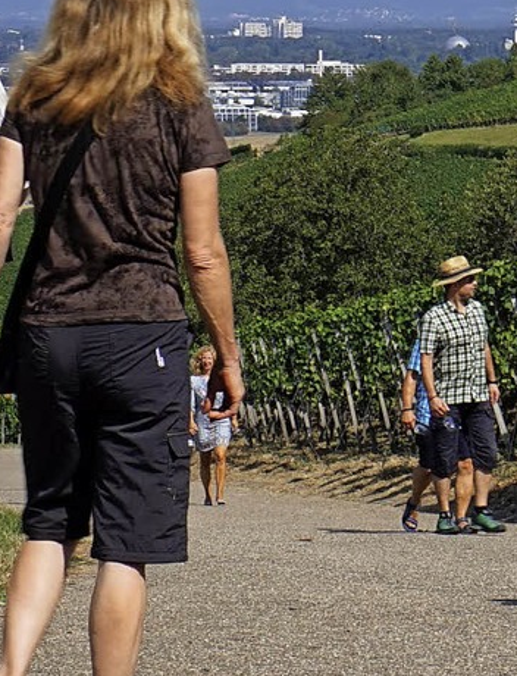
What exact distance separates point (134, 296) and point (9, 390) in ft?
1.60

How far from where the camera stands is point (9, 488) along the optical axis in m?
50.6

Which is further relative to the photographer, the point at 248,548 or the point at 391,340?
the point at 391,340

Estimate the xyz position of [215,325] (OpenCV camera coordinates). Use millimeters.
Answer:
(-109, -32, 9401)

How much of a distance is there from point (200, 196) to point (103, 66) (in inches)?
15.9

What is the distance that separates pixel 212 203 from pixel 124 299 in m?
0.32

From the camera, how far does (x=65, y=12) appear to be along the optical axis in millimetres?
9434

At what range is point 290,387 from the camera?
63878mm

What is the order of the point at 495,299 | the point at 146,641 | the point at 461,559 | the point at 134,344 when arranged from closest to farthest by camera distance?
1. the point at 134,344
2. the point at 146,641
3. the point at 461,559
4. the point at 495,299

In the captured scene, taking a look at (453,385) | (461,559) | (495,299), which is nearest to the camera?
(461,559)

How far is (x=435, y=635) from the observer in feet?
46.3

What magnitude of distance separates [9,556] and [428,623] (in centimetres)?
406

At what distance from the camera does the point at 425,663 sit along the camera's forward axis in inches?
497

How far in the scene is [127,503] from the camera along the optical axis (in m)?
9.26

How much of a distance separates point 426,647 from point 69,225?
4.48 meters

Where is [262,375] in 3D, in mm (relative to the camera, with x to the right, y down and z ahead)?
(65, 669, 66511)

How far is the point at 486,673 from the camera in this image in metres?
12.2

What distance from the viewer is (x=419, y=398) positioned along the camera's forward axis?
2803cm

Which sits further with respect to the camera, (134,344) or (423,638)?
(423,638)

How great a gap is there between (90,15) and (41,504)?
125 cm

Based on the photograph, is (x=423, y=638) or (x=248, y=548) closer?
(x=423, y=638)

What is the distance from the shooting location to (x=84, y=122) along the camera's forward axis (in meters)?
9.28

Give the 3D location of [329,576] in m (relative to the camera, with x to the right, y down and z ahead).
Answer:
(0.37, 1.25, 19.57)
